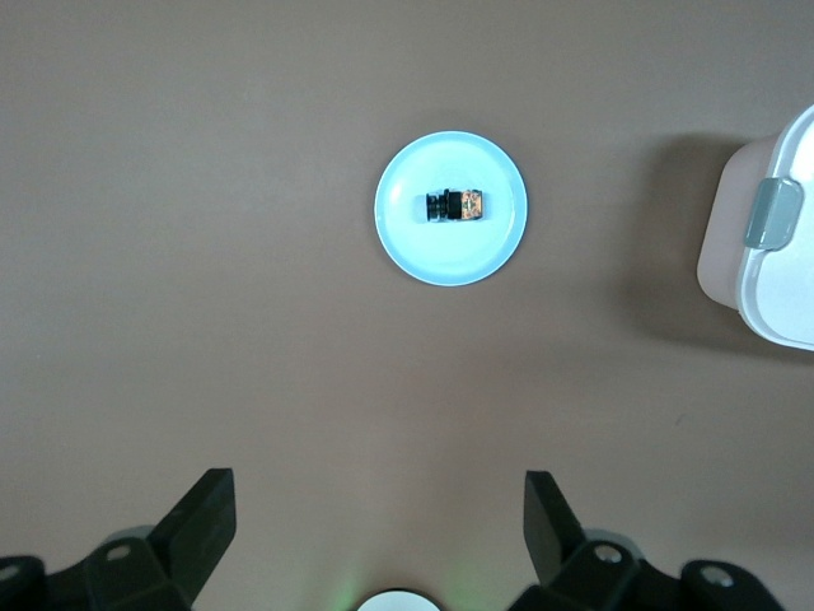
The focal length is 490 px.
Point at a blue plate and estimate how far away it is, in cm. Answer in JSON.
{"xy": [420, 243], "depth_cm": 62.2}
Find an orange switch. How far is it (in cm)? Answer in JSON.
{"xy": [458, 204], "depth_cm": 58.6}
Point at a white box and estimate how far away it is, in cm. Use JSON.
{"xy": [789, 279], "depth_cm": 46.5}
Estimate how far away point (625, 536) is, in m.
0.687
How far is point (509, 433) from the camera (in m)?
0.668
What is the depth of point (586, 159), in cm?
60.1
